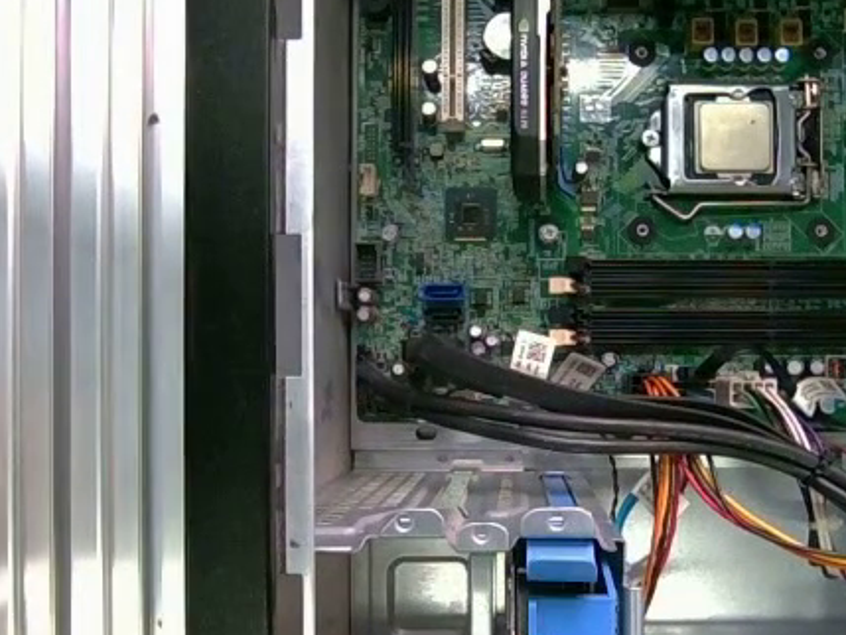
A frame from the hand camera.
- the square chip socket at (738, 144) est. width: 50 millimeters
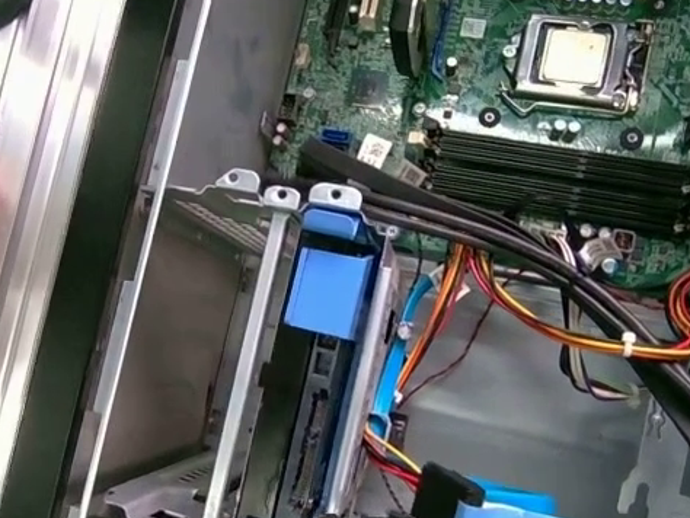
- the CPU socket at (572, 63) est. width: 49 millimeters
